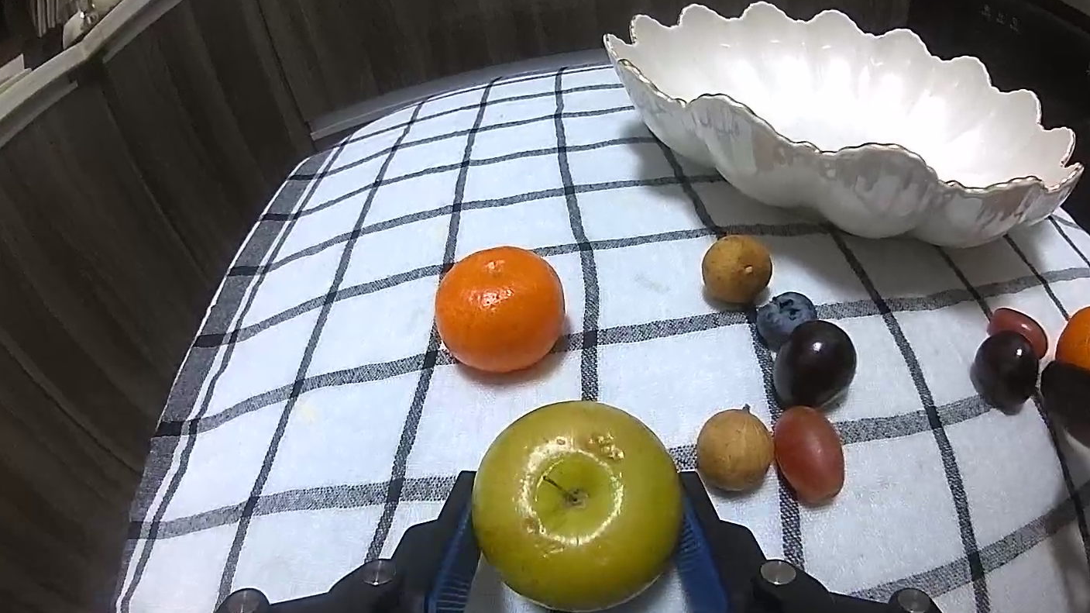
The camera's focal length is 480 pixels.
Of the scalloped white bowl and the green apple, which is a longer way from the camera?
scalloped white bowl
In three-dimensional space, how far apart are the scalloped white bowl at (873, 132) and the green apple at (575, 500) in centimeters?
31.1
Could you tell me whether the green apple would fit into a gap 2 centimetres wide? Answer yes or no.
no
